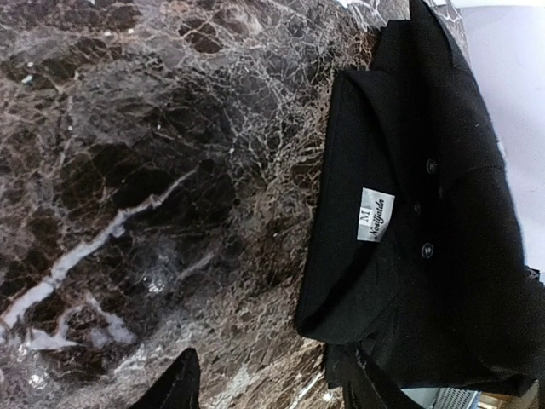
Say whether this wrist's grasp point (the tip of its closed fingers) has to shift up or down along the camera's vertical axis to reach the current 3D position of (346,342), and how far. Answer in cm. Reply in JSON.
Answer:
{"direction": "down", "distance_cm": 3.3}

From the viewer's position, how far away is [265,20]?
0.12 metres

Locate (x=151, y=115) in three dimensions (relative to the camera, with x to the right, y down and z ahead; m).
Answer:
(-0.040, -0.032, 0.095)

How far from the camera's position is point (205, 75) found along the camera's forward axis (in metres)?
0.11

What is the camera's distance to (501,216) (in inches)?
4.77

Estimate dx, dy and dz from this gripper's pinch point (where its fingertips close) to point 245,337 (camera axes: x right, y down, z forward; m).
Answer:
(-0.012, 0.012, 0.043)

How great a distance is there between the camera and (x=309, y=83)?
14.3cm

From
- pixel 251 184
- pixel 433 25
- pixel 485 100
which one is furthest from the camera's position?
pixel 485 100

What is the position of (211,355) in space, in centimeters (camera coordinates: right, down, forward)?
(-2.5, 7.0, 12.4)

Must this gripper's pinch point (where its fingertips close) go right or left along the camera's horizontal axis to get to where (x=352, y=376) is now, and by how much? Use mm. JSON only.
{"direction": "right", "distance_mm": 23}

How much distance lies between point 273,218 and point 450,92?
13.4cm

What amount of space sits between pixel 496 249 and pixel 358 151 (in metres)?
0.10

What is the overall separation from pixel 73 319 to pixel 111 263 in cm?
2.6

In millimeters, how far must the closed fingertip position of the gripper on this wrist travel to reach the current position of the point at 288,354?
75

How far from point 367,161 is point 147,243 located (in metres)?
0.13

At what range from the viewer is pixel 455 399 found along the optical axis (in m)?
0.52

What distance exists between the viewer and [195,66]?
103mm

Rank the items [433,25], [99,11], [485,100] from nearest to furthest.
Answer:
[99,11], [433,25], [485,100]

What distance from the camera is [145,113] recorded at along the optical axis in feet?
0.31

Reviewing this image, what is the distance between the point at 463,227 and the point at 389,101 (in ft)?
0.29

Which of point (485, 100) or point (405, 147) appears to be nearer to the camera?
point (405, 147)

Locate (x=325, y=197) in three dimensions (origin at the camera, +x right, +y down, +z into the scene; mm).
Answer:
(33, -4, 155)

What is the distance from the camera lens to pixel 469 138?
0.14 m

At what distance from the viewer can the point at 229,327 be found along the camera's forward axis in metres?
0.13

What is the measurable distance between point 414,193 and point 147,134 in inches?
6.31

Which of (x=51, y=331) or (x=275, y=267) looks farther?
(x=275, y=267)

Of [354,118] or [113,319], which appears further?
[354,118]
